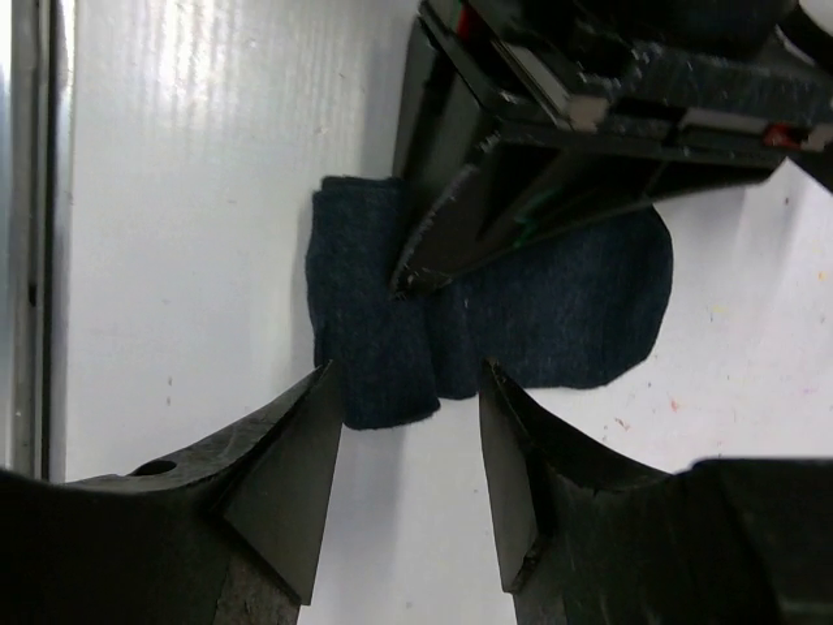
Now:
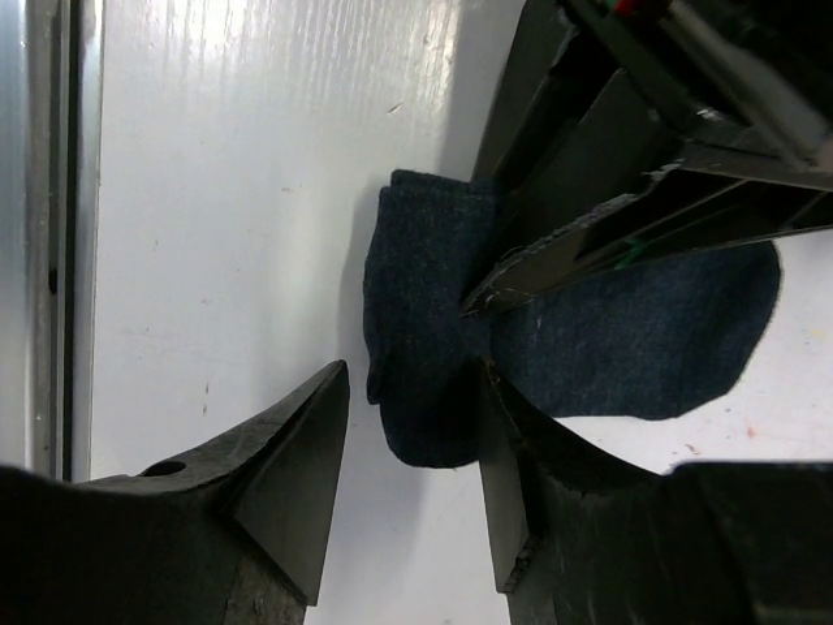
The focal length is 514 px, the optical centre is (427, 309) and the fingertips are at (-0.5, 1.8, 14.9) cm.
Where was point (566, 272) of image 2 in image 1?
[473, 252]
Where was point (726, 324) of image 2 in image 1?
[634, 296]
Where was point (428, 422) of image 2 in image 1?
[366, 388]
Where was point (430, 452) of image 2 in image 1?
[369, 415]
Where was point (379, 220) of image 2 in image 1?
[314, 220]
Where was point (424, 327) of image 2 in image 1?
[352, 302]
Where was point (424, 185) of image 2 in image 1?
[341, 184]
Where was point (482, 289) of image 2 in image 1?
[400, 270]
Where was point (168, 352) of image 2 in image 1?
[134, 348]
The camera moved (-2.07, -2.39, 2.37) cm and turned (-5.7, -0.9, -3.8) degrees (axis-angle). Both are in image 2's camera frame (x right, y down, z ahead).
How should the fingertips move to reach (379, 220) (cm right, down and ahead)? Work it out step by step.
In image 1: (314, 220)
Lens distortion: small
With the camera's turn undone = (314, 220) rotated by (5.7, 0.9, 3.8) degrees = (328, 159)
Parallax in y = 159 - 220 = -61 px
Pixels from centre = 159 - 309 = -150 px
Depth = (focal length × move down - pixels from centre × move ahead) / parallax = (514 × (-2.39) - (-150) × 2.37) / (-61) = (-1228.46 - (-355.5)) / (-61) = -872.96 / (-61) = 14.3 cm
Right of the camera = (x - centre x) × depth / focal length = (379 - 427) × 14.3 / 514 = -1.3 cm
Down from the camera = (y - centre y) × depth / focal length = (220 - 309) × 14.3 / 514 = -2.5 cm
Offset = (right, down, depth) - fingertips = (-1.3, -2.5, 14.3) - (-0.5, 1.8, 14.9) = (-0.8, -4.3, -0.6) cm
Is that point where the fingertips would close? no
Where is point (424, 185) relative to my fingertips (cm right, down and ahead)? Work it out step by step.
In image 1: (341, 184)
Lens distortion: small
With the camera's turn undone = (341, 184) rotated by (5.7, 0.9, 3.8) degrees = (357, 123)
Parallax in x = 357 - 424 = -67 px
Pixels from centre = 357 - 427 = -70 px
Depth = (focal length × move right - pixels from centre × move ahead) / parallax = (514 × (-2.07) - (-70) × 2.37) / (-67) = (-1063.98 - (-165.9)) / (-67) = -898.08 / (-67) = 13.4 cm
Right of the camera = (x - centre x) × depth / focal length = (424 - 427) × 13.4 / 514 = -0.1 cm
Down from the camera = (y - centre y) × depth / focal length = (185 - 309) × 13.4 / 514 = -3.2 cm
Offset = (right, down, depth) - fingertips = (-0.1, -3.2, 13.4) - (-0.5, 1.8, 14.9) = (0.4, -5.0, -1.5) cm
Is that point where the fingertips would close? no
